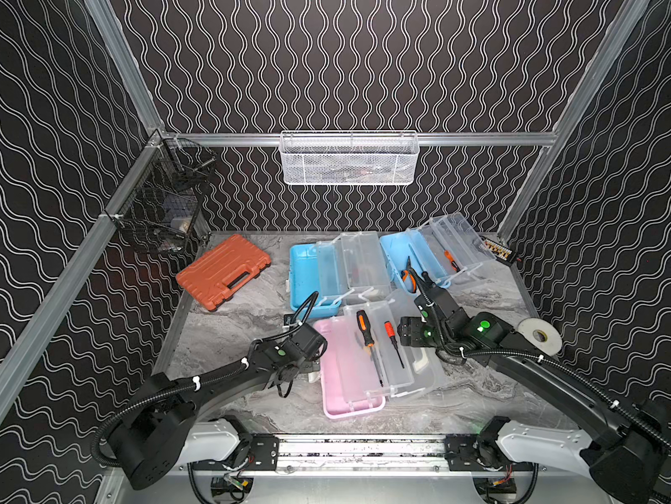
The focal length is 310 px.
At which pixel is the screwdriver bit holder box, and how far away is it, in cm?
(503, 253), 113.6 cm
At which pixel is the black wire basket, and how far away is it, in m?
(164, 200), 0.922 m
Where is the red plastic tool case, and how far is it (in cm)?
(213, 278), 102.8 cm
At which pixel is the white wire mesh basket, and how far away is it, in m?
(336, 158), 0.612 m
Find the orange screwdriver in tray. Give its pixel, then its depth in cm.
(446, 253), 103.2 cm
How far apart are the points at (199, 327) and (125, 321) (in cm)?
21.1
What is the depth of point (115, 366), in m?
0.770
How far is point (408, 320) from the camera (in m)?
0.702
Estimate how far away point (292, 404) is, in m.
0.836
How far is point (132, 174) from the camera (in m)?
0.814
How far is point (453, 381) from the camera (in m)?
0.869
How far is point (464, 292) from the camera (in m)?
1.056
